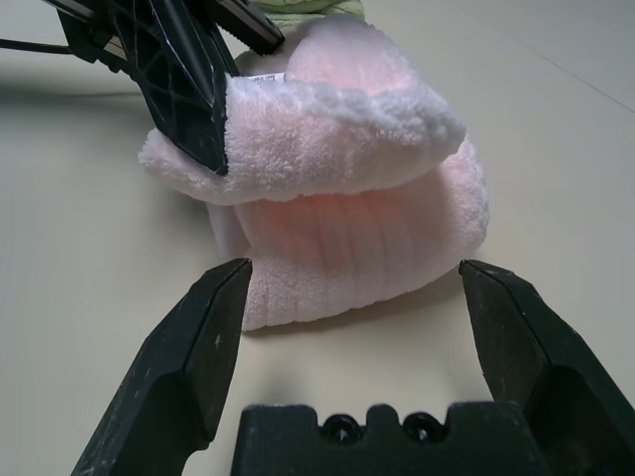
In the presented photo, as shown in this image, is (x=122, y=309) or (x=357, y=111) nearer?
(x=357, y=111)

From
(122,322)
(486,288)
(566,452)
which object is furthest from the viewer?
(122,322)

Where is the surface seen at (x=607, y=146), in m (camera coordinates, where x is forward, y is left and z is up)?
(0.337, -0.247, 0.078)

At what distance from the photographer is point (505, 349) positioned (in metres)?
0.09

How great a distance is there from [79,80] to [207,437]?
0.30 metres

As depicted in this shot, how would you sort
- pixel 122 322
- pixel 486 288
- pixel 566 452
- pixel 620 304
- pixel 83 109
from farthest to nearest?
1. pixel 83 109
2. pixel 620 304
3. pixel 122 322
4. pixel 486 288
5. pixel 566 452

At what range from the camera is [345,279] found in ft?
0.53

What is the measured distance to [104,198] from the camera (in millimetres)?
206

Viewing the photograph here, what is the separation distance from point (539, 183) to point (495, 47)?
0.30 m

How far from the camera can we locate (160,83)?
12.5 cm

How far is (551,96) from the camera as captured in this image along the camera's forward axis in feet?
1.31

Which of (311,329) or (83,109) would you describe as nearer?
(311,329)

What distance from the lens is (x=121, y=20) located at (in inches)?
5.37

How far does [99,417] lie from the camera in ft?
0.43

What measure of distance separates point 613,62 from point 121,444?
670 millimetres

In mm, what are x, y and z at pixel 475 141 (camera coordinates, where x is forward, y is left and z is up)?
(307, -123, 75)

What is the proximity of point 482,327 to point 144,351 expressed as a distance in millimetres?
84

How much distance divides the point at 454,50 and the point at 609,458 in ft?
1.59

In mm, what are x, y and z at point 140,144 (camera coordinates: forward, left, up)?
(244, 110, 58)

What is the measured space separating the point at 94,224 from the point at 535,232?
0.24 metres

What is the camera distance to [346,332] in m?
0.17

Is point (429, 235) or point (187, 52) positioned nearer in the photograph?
point (187, 52)

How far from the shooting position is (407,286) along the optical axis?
0.17 m
